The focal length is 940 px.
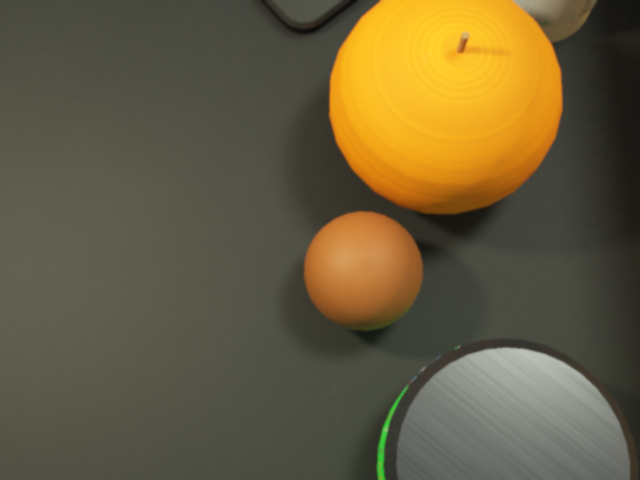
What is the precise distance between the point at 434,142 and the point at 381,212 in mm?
68

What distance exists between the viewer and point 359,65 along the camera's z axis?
0.32 meters

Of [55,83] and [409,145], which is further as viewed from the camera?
[55,83]

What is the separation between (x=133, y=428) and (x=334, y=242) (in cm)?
10.2

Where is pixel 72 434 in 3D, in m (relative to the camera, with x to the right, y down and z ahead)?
(-0.091, 0.071, 0.344)

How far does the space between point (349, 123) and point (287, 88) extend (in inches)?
2.74

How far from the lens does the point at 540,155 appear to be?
32.4 cm

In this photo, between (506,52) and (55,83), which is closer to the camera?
(506,52)

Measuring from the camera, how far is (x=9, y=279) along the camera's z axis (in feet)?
1.18

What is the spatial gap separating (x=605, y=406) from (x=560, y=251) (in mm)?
72

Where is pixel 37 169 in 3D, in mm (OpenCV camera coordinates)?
(-112, -28, 372)

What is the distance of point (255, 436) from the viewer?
345 mm

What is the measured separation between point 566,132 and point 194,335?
0.553 ft

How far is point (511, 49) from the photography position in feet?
1.01

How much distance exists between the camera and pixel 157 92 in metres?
0.38

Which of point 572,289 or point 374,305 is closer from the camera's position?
point 374,305

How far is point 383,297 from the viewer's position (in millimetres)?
321

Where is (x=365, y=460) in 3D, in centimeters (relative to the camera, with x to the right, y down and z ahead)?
(1.7, 8.0, 34.3)

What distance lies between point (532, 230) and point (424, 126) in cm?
8.7

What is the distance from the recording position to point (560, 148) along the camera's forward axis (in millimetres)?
377

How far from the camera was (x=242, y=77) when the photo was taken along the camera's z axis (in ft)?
1.26
